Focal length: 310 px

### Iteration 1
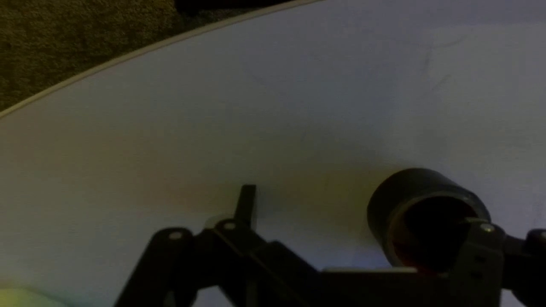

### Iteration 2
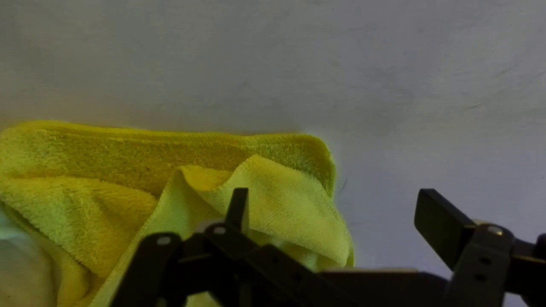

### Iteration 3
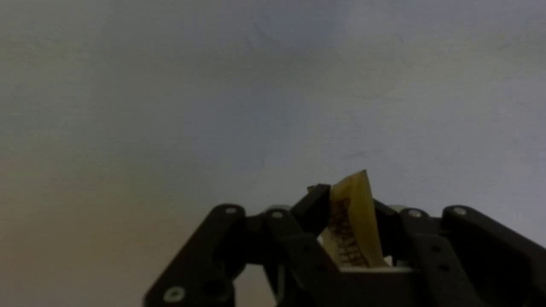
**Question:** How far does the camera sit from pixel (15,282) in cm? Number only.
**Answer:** 21.4

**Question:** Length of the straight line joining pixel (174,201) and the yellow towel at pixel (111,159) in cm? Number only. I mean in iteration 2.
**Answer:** 5.5

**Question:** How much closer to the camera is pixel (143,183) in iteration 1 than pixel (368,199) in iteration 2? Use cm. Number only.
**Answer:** 7.2

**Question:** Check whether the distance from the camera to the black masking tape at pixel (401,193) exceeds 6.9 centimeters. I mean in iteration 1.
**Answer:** Yes

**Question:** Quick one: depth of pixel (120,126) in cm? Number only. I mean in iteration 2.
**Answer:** 20.8

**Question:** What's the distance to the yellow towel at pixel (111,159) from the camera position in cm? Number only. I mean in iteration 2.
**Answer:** 21.6

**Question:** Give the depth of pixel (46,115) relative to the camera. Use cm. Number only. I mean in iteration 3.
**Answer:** 19.1

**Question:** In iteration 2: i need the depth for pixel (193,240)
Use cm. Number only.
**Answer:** 11.7

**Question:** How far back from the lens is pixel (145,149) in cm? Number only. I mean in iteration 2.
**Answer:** 21.3

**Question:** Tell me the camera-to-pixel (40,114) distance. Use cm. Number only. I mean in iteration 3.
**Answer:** 19.1

